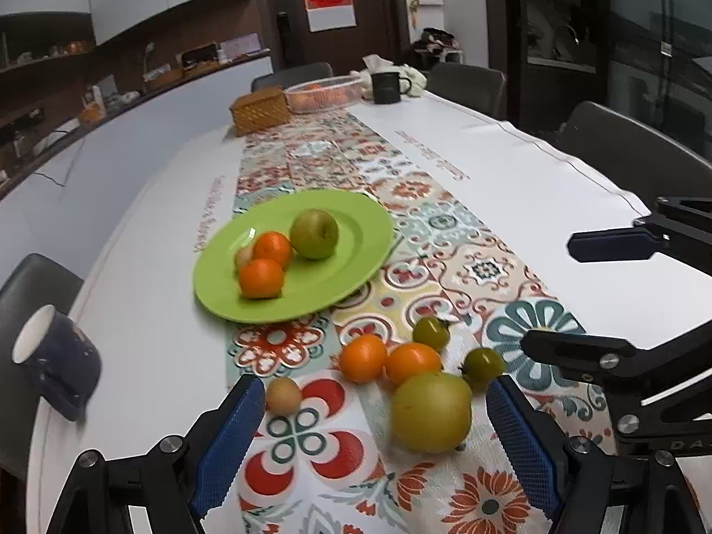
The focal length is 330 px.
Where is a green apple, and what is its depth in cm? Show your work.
Location: (314, 234)
Opposite edges: (314, 208), (314, 260)
Apparent size = 260 - 208 = 52 px
Real size ≈ 5.1 cm
Distance from the camera = focal length · real size / apparent size = 330 · 5.1 / 52 = 32.4 cm
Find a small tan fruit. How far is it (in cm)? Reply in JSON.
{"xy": [283, 395], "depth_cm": 20.3}
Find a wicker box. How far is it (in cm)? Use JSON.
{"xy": [260, 109], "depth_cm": 76.3}
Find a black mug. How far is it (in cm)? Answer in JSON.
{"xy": [388, 86], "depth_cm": 80.1}
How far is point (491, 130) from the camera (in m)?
0.606
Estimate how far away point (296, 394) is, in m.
0.209
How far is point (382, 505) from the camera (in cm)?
16.4
